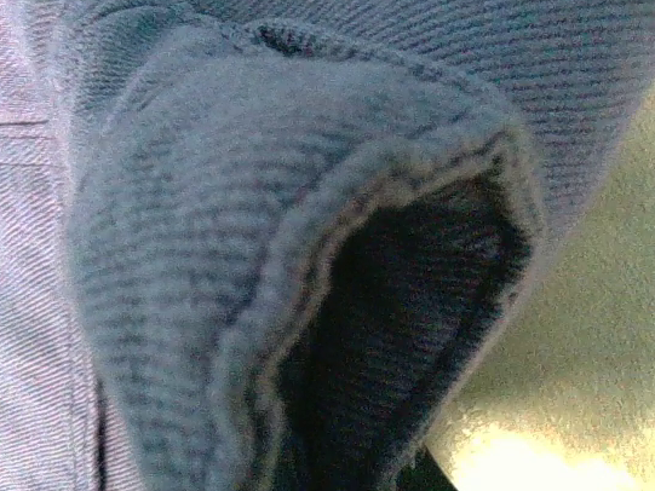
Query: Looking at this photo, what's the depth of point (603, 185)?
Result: Approx. 8.1 cm
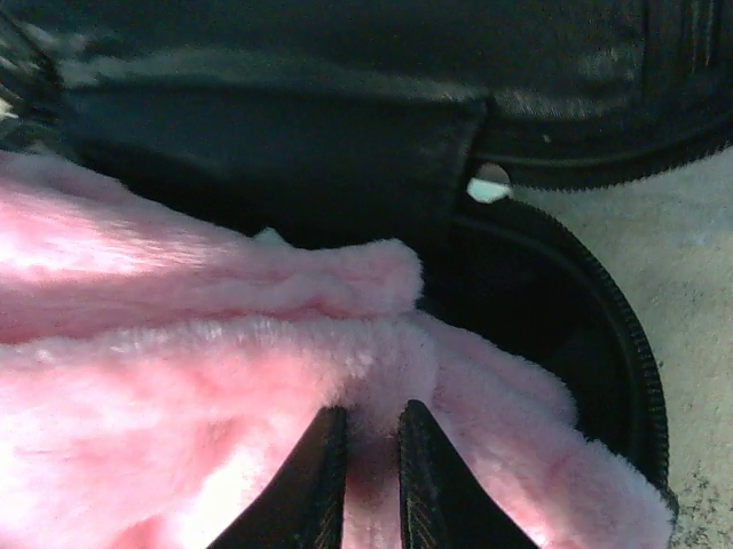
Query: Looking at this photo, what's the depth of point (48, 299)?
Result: Approx. 10.2 cm
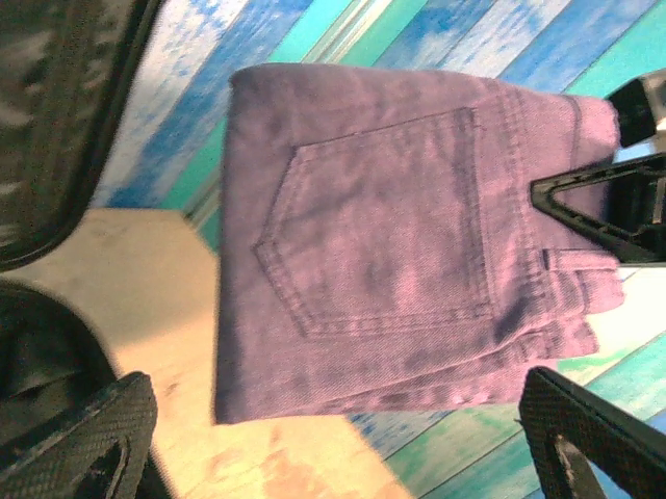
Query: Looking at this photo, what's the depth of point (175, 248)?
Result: Approx. 62.8 cm
